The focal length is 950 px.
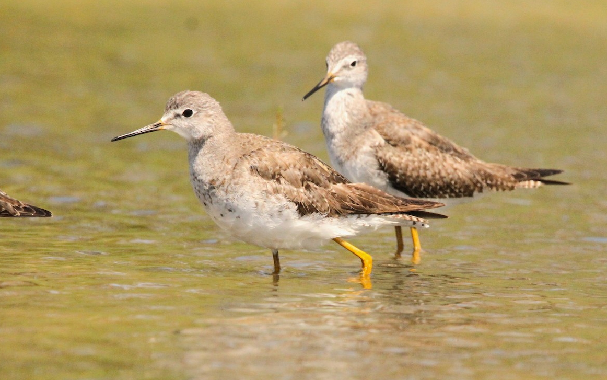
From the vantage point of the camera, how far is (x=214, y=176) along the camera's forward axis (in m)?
11.7

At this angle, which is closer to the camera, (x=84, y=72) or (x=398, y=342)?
(x=398, y=342)

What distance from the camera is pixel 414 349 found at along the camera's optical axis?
31.0ft

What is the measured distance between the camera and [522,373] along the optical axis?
884 centimetres

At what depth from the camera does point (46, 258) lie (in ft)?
40.9

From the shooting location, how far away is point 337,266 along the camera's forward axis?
13.4 meters

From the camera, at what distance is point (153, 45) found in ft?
92.7

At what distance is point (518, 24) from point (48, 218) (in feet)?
77.3

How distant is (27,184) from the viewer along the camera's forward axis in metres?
16.7

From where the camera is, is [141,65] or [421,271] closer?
[421,271]

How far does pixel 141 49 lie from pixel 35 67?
3591mm

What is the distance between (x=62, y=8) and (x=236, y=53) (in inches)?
281

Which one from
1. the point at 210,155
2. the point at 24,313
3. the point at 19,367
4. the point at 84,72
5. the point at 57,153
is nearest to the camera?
the point at 19,367

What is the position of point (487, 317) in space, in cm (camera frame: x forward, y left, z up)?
(1077, -208, -144)

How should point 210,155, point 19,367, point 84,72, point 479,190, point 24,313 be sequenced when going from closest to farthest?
1. point 19,367
2. point 24,313
3. point 210,155
4. point 479,190
5. point 84,72

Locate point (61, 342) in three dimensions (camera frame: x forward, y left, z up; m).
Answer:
(9.15, 2.31, -1.46)

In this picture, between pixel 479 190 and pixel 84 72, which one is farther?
pixel 84 72

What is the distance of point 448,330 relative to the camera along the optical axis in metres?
10.2

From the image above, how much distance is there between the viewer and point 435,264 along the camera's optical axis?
13844mm

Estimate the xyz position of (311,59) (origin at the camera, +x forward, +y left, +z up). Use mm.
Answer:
(28172, -239, 3838)

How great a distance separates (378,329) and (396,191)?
5004 mm

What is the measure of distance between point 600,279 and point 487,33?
21.5m

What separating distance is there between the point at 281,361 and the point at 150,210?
24.6 feet
